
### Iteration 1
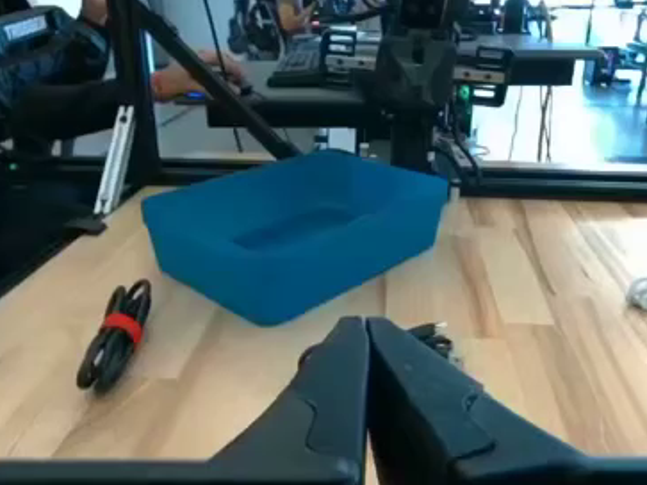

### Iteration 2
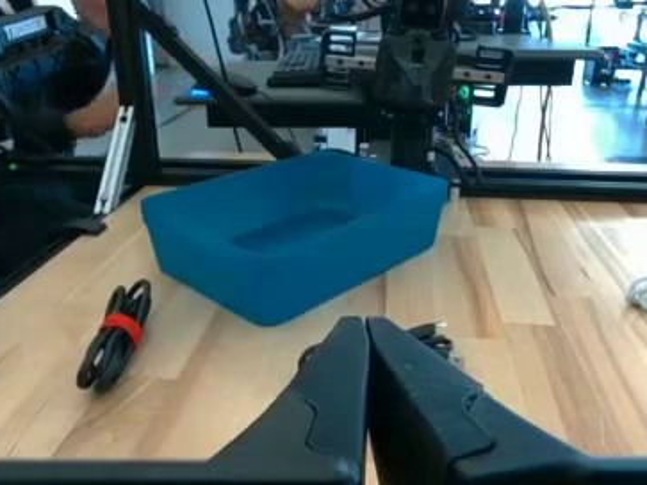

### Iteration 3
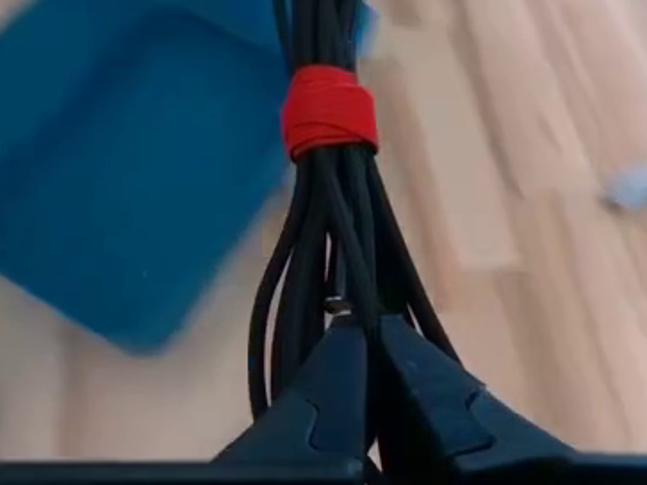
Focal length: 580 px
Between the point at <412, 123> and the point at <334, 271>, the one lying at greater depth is the point at <412, 123>.
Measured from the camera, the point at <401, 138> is 39.6 cm away.
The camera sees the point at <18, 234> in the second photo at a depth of 66.9 cm.
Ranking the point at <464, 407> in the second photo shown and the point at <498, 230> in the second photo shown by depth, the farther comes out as the point at <498, 230> in the second photo shown.
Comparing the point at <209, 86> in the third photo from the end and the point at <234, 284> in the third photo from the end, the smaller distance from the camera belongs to the point at <234, 284> in the third photo from the end.
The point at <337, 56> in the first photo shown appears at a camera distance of 56.1 cm.
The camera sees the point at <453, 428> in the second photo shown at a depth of 6.5 cm.
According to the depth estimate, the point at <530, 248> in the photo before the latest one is 59.0 cm from the camera.
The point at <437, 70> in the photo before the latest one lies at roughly 52.4 cm from the camera.
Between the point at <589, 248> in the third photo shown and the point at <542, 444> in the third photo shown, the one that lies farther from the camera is the point at <589, 248> in the third photo shown.
